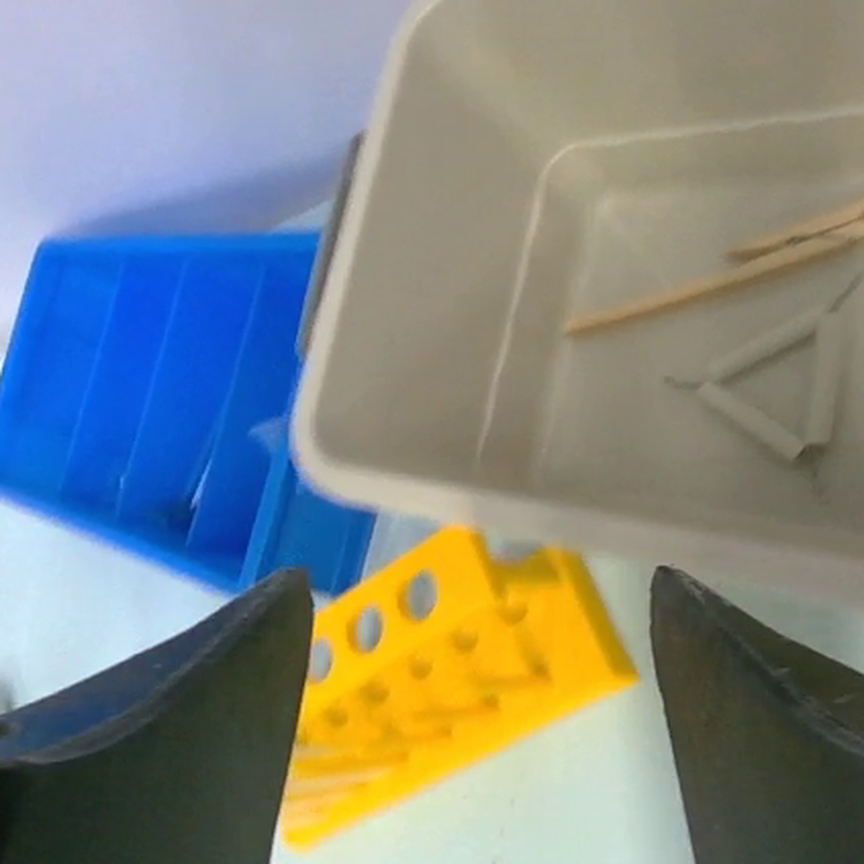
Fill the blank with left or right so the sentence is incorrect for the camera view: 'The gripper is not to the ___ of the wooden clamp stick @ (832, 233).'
left
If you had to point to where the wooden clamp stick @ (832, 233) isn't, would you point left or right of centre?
left
